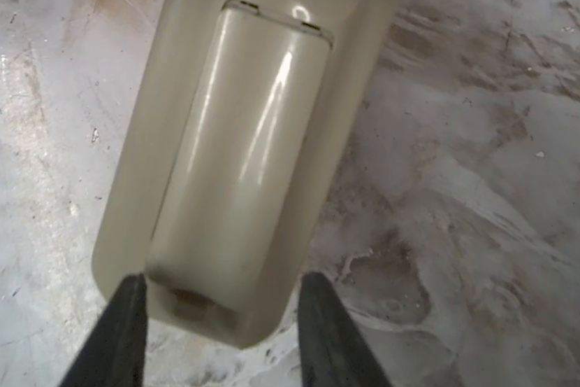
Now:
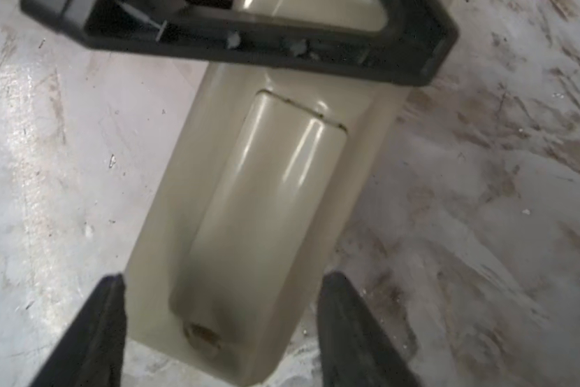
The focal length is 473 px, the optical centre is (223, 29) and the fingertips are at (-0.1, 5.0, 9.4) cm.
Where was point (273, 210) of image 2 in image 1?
[252, 148]
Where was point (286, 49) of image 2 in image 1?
out of view
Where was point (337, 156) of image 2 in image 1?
[321, 73]
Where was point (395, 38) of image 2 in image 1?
out of view
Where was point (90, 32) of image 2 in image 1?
out of view
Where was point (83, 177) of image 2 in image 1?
[65, 154]
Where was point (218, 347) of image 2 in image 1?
[209, 310]
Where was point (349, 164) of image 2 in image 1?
[336, 84]
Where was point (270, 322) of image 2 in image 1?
[261, 280]
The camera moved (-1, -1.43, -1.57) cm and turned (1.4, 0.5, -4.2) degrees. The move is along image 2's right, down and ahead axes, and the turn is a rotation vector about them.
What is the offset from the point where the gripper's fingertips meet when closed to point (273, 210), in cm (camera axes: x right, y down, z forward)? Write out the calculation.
Match in image 1: (252, 148)
Lens distortion: small, but non-square pixels can throw off triangulation
Depth ≈ 11.1 cm
Right of the camera ≈ 1.2 cm
Down from the camera ≈ 4.0 cm
Offset = (right, down, depth) - fingertips = (1.2, 4.0, 11.1) - (-0.1, 5.0, 9.4) = (1.3, -1.0, 1.7) cm
Between the fingers? no
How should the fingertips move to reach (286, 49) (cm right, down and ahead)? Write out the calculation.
Match in image 1: out of view, so can't triangulate
Depth ≈ 10.4 cm
Right of the camera = (x - centre x) * depth / focal length = (286 - 223) * 10.4 / 473 = 1.4 cm
Down from the camera = (y - centre y) * depth / focal length = (49 - 29) * 10.4 / 473 = 0.4 cm
Offset = (right, down, depth) - fingertips = (1.4, 0.4, 10.4) - (-0.1, 5.0, 9.4) = (1.5, -4.6, 1.0) cm
Between the fingers? no
